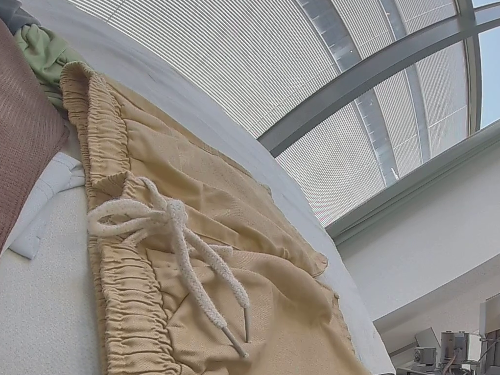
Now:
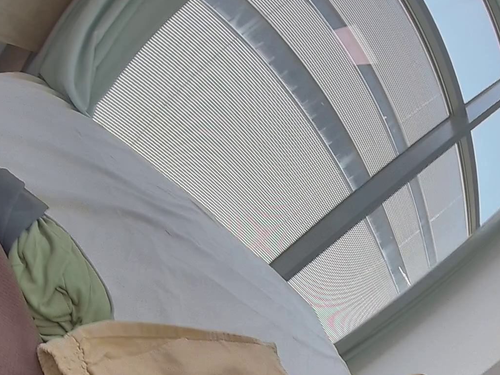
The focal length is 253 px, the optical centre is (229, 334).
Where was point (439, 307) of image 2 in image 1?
[428, 203]
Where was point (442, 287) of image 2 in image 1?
[434, 184]
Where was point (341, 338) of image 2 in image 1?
[326, 225]
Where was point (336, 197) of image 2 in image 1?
[323, 78]
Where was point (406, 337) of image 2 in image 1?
[393, 229]
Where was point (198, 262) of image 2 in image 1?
[183, 105]
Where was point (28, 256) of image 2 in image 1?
[31, 38]
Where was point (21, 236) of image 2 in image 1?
[24, 27]
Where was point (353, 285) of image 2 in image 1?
[341, 170]
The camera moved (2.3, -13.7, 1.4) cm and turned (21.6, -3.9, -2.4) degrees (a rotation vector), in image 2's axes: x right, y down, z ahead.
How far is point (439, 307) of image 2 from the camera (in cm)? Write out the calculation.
Same point in image 1: (428, 203)
Lens distortion: too large to triangulate
Estimated depth ~ 173.7 cm
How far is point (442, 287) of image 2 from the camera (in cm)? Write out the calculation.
Same point in image 1: (434, 184)
Lens distortion: too large to triangulate
Estimated depth ~ 173.9 cm
